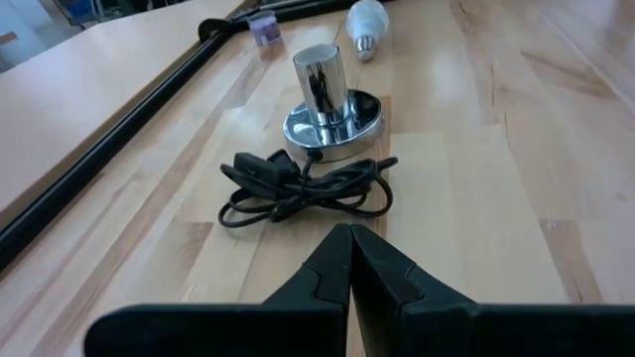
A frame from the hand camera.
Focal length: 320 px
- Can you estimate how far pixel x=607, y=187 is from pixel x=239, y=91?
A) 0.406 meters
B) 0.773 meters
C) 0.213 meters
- A
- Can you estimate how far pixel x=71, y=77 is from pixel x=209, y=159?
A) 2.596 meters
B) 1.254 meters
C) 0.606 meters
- C
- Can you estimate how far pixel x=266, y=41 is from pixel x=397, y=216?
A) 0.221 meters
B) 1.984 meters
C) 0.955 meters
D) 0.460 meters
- D
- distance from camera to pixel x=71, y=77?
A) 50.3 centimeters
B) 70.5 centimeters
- B
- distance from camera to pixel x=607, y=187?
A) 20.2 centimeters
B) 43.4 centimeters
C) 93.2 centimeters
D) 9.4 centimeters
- A
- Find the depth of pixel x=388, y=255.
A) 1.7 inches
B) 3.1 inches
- B
